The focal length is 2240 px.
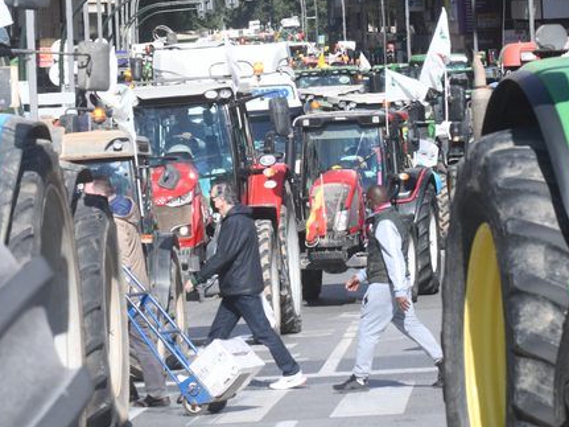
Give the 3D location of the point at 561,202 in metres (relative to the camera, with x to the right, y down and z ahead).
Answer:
(1.04, -0.04, 8.39)

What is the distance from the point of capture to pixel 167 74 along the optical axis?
163 feet

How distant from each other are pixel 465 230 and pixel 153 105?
23241 millimetres

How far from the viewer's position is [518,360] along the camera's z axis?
812 centimetres

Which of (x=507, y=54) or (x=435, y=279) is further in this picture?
(x=435, y=279)

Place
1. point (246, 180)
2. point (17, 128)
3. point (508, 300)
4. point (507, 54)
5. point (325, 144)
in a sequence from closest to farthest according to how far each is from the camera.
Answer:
point (508, 300) < point (17, 128) < point (507, 54) < point (246, 180) < point (325, 144)

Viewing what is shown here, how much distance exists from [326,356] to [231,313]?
2.84 m

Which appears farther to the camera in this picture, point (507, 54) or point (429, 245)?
point (429, 245)

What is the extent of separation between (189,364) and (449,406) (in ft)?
26.2

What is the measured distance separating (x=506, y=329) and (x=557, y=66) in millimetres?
1318

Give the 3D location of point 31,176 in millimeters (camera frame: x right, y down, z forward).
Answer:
(-1319, -193, 11718)

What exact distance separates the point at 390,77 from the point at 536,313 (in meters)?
35.8

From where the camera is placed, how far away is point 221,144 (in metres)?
32.4

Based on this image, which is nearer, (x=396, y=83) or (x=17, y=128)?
(x=17, y=128)

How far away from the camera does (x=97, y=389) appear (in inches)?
543

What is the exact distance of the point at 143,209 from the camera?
2537cm

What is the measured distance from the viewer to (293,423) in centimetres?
1589

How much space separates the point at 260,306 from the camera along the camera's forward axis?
2010 cm

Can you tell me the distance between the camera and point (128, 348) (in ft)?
54.0

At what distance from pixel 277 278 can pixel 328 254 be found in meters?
6.23

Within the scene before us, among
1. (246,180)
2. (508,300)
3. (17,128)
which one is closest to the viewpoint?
(508,300)

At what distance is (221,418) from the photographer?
16.9m

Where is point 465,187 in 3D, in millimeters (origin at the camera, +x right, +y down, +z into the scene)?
(740, -108, 9177)
